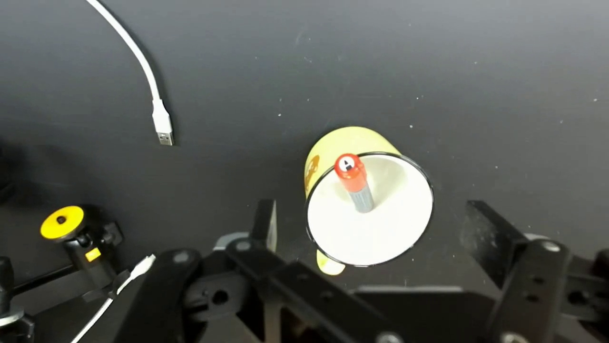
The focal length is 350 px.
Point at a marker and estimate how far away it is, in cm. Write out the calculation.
Location: (352, 177)
Opposite edges: (345, 189), (367, 177)
Apparent span = sqrt((367 - 345)**2 + (189 - 177)**2) = 25 px
Actual span ~ 1.7 cm
Depth = focal length * actual span / apparent span = 350 * 1.7 / 25 = 23.8 cm
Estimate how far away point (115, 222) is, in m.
0.345
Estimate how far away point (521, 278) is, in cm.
9.2
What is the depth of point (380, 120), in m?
0.324
